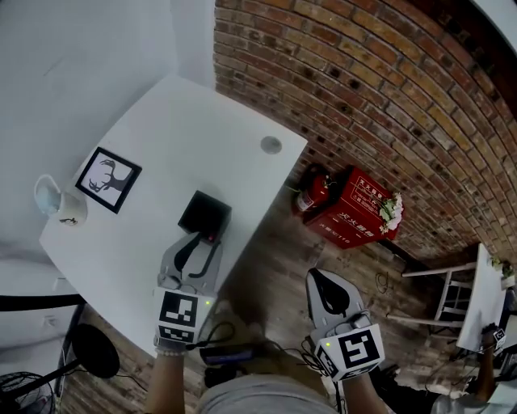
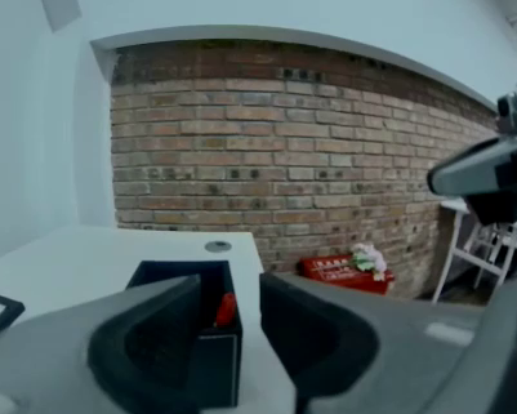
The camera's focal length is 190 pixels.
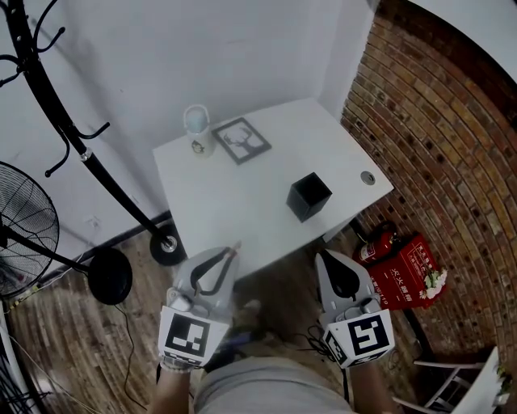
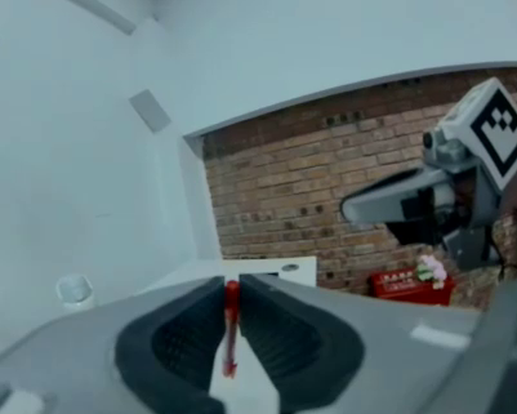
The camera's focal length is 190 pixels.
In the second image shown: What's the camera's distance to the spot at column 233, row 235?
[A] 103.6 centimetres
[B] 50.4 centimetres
B
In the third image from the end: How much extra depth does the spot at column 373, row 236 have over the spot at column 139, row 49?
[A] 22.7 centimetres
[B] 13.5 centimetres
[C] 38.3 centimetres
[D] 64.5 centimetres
C
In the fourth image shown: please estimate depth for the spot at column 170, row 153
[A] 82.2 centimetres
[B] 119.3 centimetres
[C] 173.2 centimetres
A
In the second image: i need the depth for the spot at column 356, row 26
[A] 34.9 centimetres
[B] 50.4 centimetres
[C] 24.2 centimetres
B
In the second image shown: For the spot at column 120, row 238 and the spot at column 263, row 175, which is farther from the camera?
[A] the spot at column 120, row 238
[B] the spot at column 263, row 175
B
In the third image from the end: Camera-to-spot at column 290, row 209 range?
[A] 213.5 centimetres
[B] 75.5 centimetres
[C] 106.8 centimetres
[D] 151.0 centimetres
B
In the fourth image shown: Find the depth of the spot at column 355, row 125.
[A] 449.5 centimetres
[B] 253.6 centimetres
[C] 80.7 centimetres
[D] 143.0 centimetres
C
